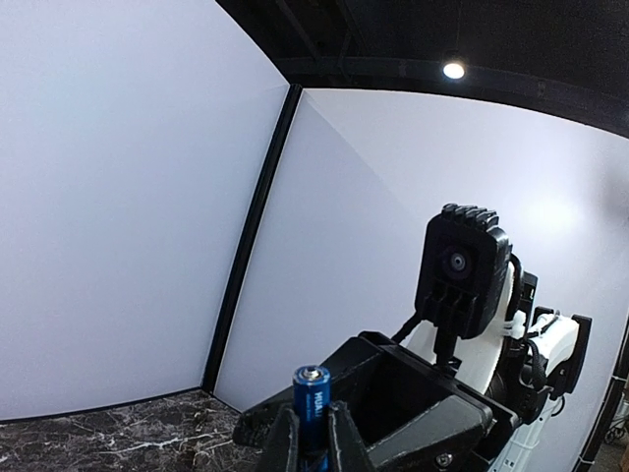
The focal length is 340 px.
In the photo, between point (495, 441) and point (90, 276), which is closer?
point (495, 441)

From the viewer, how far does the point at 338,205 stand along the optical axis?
0.862 m

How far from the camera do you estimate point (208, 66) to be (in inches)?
26.87

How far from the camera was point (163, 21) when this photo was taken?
0.540 metres

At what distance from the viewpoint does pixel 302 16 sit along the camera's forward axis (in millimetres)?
2538

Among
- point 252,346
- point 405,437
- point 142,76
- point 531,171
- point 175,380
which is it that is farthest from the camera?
point 252,346

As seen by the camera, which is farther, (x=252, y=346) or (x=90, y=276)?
(x=252, y=346)

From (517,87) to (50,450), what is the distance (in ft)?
10.070

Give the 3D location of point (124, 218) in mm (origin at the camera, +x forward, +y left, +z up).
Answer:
(599, 359, 37)

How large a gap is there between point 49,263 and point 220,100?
1.720ft

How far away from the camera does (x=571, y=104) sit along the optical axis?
73.30 inches

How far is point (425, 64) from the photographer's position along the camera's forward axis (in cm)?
240.8

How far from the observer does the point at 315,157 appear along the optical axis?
3.008ft

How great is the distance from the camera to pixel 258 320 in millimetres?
908

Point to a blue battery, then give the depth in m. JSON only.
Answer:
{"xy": [312, 398], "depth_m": 0.086}

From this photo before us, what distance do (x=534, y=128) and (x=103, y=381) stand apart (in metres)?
1.151

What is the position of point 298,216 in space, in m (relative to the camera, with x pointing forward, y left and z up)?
(0.909, 0.022, 0.055)

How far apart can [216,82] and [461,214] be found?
0.739 meters
